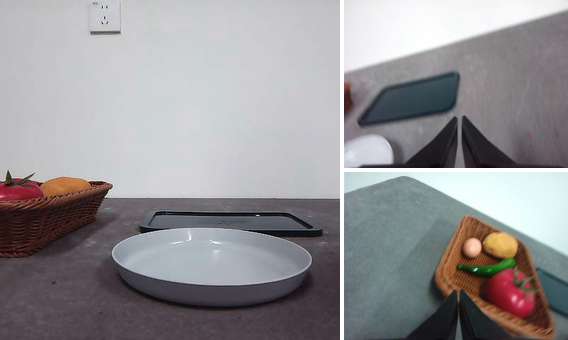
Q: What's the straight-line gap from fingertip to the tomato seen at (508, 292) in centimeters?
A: 14
